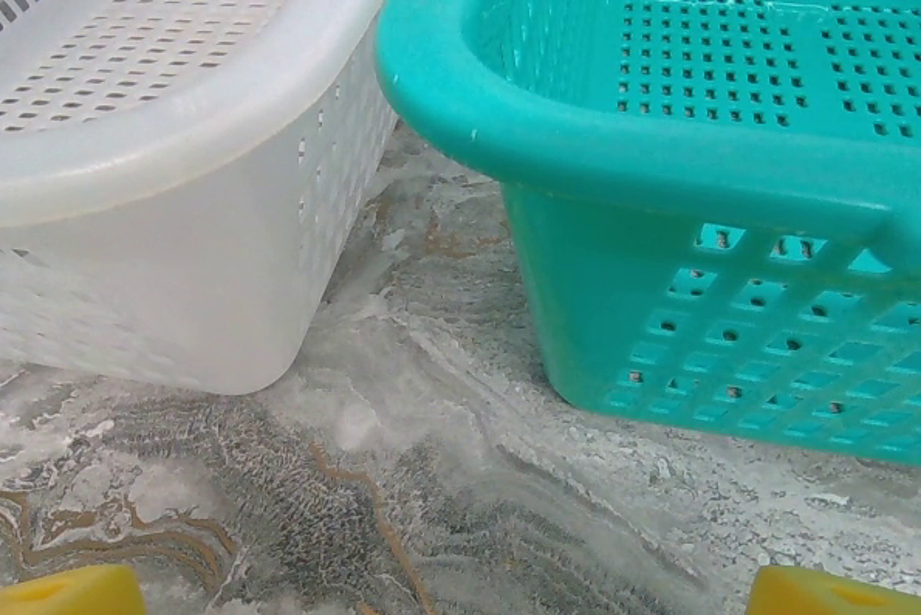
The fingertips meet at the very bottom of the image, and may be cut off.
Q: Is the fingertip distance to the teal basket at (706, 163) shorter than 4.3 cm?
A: no
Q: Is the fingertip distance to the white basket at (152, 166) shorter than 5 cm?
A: no
